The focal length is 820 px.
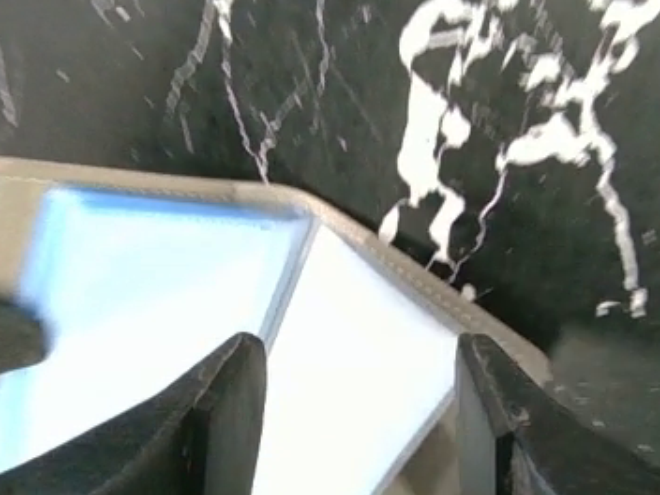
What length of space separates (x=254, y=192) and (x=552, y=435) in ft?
0.460

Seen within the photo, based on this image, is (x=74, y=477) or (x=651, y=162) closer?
(x=74, y=477)

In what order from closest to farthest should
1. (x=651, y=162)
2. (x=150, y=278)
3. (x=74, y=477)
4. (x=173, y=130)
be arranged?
(x=74, y=477), (x=651, y=162), (x=150, y=278), (x=173, y=130)

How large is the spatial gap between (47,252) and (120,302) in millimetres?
24

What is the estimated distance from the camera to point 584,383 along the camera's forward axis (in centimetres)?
20.4

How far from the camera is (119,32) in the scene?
235 mm

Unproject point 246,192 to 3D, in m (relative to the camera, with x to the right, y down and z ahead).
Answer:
(-0.021, -0.014, 0.217)

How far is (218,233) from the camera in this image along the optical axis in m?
0.208

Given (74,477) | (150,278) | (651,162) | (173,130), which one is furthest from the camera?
(173,130)

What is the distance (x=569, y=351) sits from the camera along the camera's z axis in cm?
20.4

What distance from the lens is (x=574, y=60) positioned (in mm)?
184

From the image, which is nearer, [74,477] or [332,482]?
[74,477]

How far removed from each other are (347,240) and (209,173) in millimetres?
48

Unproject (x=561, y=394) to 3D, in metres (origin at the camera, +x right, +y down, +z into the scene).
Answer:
(0.061, 0.038, 0.208)

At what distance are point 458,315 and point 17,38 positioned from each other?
0.510 ft

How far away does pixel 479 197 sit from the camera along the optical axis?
20.3cm

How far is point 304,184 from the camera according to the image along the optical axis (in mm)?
223

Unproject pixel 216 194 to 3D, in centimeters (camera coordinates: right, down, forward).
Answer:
(-2.8, -1.4, 21.1)

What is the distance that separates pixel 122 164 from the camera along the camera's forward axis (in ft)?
0.811

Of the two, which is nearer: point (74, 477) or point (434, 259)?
point (74, 477)

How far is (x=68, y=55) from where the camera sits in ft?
0.802

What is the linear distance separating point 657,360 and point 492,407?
0.110 meters

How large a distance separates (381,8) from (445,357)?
0.087m
